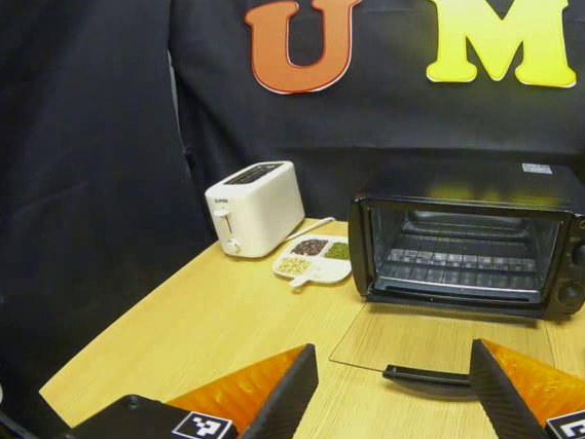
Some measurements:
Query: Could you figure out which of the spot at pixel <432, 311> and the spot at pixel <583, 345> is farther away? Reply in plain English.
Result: The spot at pixel <432, 311>, by depth.
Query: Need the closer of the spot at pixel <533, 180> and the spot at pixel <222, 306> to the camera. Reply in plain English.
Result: Going with the spot at pixel <533, 180>.
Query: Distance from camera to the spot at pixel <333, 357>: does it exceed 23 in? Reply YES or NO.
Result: NO
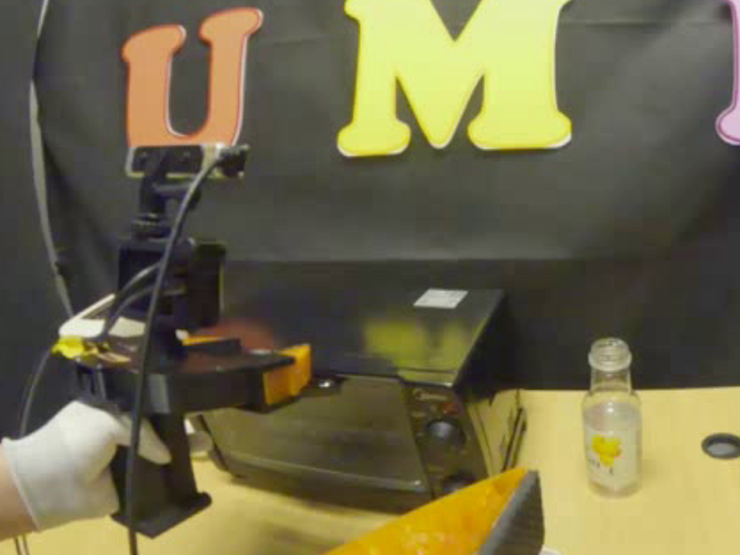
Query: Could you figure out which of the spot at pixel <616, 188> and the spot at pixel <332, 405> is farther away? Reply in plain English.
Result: The spot at pixel <616, 188>, by depth.
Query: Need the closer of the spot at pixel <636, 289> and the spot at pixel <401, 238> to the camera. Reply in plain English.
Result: Going with the spot at pixel <636, 289>.
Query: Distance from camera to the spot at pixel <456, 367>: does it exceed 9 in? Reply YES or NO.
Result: YES
